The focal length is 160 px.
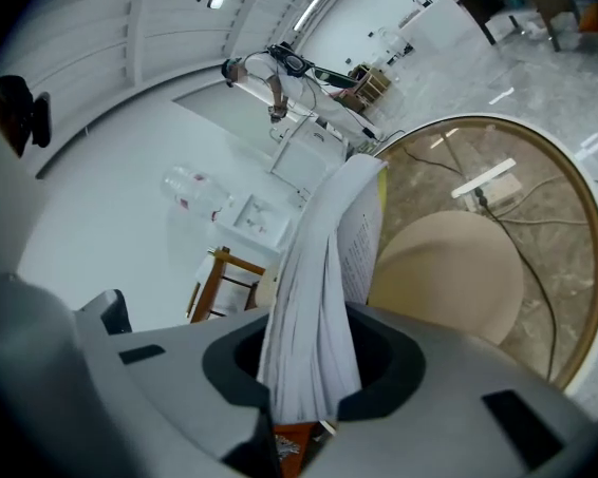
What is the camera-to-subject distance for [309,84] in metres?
1.023

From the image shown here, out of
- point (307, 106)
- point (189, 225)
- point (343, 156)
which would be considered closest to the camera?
point (189, 225)

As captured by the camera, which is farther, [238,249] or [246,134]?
[246,134]

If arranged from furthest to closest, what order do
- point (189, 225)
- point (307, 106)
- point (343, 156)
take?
point (343, 156), point (307, 106), point (189, 225)

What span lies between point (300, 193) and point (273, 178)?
1.320 metres

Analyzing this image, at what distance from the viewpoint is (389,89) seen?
1907 mm

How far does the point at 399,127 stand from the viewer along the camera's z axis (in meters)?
1.145

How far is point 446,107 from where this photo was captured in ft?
2.109

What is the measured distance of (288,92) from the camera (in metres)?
1.100

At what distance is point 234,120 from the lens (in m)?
1.850

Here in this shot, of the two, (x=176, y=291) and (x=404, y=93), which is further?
(x=404, y=93)

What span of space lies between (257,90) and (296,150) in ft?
8.488

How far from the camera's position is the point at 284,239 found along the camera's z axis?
3.124ft

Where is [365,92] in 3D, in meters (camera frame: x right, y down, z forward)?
(1.247, -2.901, 2.232)

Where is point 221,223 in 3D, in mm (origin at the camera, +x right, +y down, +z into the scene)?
(-448, -85, 880)

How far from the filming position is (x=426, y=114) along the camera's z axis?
0.839m

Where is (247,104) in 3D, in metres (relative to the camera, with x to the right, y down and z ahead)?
(-0.937, -2.251, 2.151)

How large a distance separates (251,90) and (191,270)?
347.9cm

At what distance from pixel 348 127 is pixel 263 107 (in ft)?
6.491

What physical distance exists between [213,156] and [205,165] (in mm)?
147

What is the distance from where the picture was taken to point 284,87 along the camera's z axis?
1.061m

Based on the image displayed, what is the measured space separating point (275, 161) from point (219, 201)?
31.65 inches

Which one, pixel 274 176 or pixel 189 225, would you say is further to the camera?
pixel 274 176
